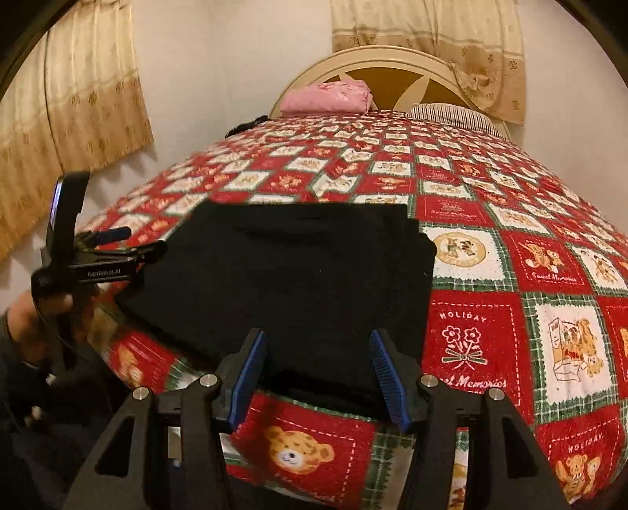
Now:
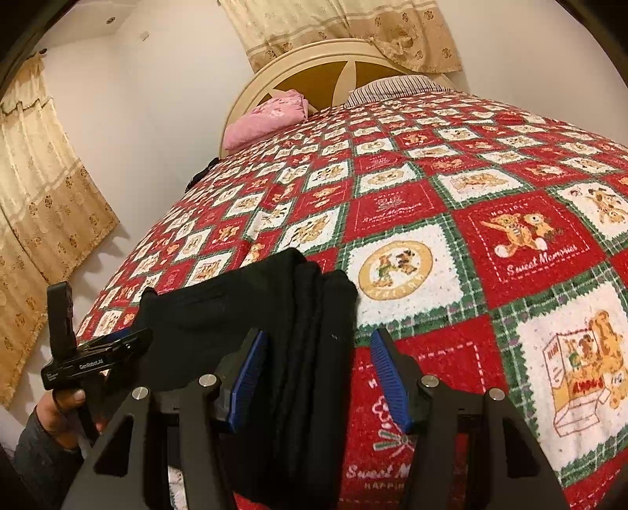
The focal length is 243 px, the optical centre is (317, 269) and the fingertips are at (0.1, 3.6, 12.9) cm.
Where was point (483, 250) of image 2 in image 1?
[518, 258]
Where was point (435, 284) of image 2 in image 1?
[487, 266]
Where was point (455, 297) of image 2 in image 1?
[500, 277]
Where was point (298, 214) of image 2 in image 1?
[366, 188]
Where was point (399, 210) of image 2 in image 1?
[460, 214]
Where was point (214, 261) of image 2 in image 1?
[274, 199]
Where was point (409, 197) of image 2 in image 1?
[467, 209]
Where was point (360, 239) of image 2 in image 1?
[431, 223]
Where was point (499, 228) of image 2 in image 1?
[530, 250]
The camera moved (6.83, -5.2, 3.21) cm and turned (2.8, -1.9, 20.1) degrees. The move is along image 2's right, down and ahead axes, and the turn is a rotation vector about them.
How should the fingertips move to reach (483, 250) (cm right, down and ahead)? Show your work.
In image 1: (518, 258)
Lens distortion: too large to triangulate
Depth: about 12.3 cm
Right of the camera: about 10.2 cm
Down from the camera: about -1.2 cm
Offset = (right, down, depth) - fingertips = (10.2, -1.2, 12.3) - (0.1, 3.6, 12.9) = (10.1, -4.8, -0.6) cm
Is that point where the fingertips would close? no
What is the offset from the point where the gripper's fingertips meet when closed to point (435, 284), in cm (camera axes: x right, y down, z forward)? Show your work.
In image 1: (487, 266)
Lens distortion: too large to triangulate
Depth: about 12.7 cm
Right of the camera: about 6.8 cm
Down from the camera: about 0.8 cm
Offset = (right, down, depth) - fingertips = (6.8, 0.8, 12.7) - (0.1, 3.6, 12.9) = (6.7, -2.8, -0.2) cm
Is that point where the fingertips would close? no
